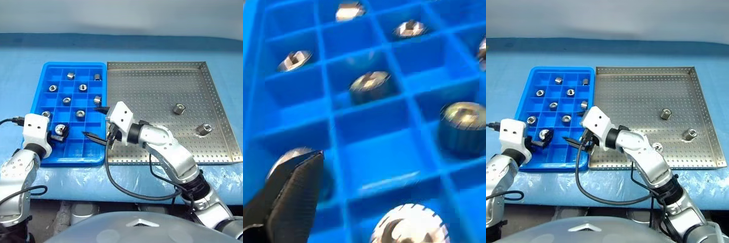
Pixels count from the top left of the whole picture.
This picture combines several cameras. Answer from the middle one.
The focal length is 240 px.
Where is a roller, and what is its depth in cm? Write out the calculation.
Position in the image: (409, 238)
Opposite edges: (371, 235), (448, 235)
Size in the image = 448 - 371 = 77 px
Actual size ≈ 3.7 cm
Depth = focal length * actual size / size in the image = 240 * 3.7 / 77 = 11.5 cm
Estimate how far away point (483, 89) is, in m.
0.164
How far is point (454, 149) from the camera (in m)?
0.157
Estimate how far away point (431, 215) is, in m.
0.118
